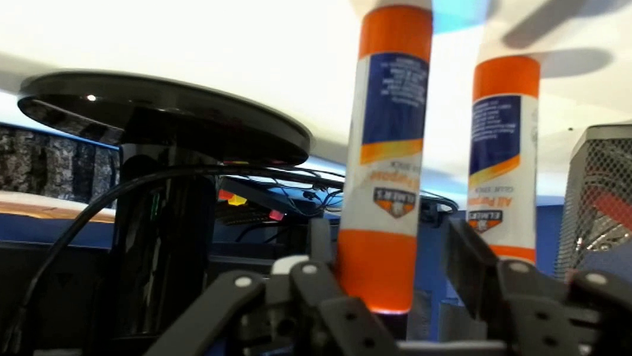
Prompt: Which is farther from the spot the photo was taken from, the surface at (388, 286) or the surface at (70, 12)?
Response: The surface at (70, 12).

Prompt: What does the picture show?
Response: An upside-down view of two orange and white Elmer's glue sticks by dark gripper fingers, with a round black stand, cables and a mesh container nearby.

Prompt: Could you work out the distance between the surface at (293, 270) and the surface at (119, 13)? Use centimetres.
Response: 14.2 cm.

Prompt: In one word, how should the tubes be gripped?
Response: Gently

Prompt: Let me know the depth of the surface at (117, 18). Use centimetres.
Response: 19.4 cm.

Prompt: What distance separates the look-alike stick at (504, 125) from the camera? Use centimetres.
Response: 18.3 cm.

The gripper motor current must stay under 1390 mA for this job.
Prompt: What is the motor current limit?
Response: The motor current limit is 1390 mA.

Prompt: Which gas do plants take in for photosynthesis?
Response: Carbon dioxide

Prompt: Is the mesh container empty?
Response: No, there are things inside it.

